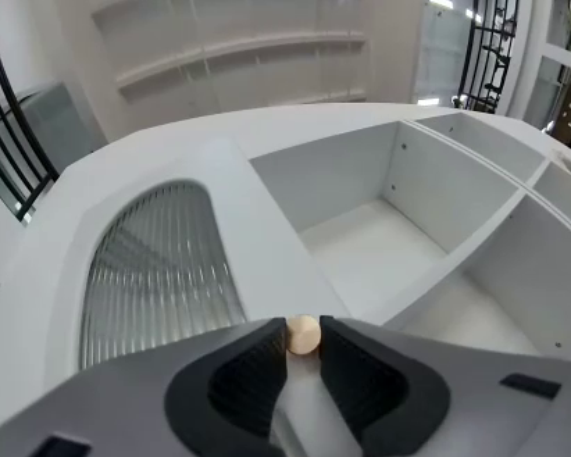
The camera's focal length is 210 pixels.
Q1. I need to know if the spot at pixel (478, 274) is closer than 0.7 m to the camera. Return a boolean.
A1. true

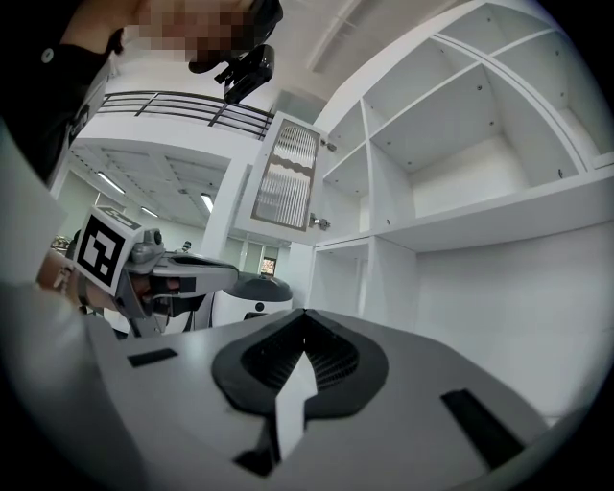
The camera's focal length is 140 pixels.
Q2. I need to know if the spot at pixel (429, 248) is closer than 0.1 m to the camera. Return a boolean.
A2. false

